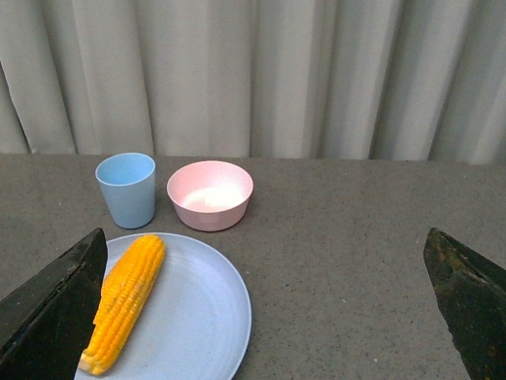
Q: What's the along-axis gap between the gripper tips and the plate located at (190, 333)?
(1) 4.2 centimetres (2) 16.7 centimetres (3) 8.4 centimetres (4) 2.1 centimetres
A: 2
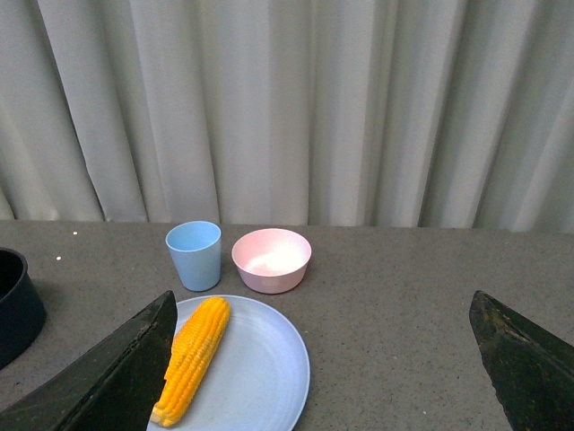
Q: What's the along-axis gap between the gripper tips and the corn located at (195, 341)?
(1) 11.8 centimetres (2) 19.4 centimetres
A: 2
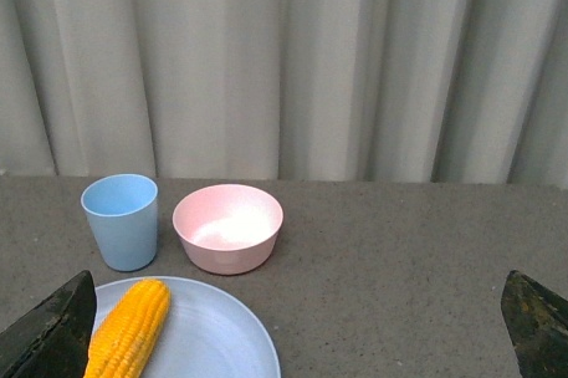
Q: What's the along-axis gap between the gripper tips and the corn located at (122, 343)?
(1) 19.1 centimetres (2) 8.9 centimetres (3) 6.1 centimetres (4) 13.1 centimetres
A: 1
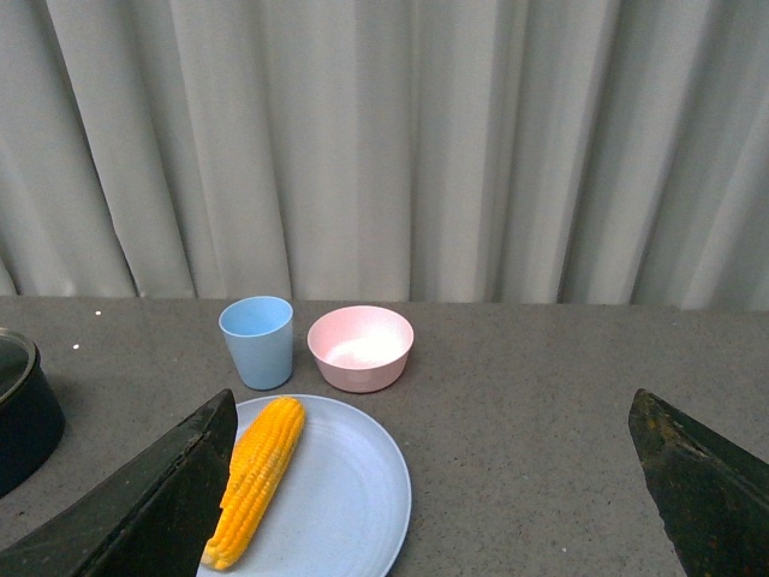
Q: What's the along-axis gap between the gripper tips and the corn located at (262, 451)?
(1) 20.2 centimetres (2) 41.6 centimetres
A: 1
